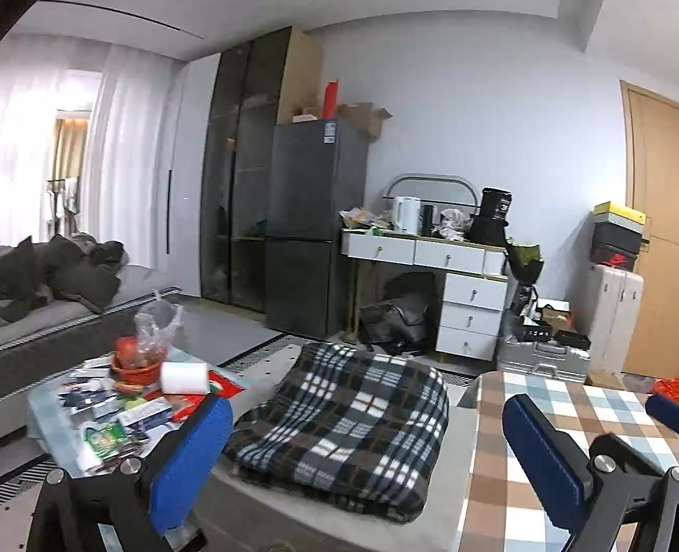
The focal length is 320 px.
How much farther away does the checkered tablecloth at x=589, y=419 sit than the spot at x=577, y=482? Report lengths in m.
around 0.40 m
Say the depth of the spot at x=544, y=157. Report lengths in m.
around 1.62 m
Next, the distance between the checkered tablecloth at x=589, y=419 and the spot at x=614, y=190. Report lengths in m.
around 1.73 m
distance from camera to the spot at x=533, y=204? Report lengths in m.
around 1.69 m
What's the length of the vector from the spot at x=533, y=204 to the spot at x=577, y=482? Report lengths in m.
around 2.05 m
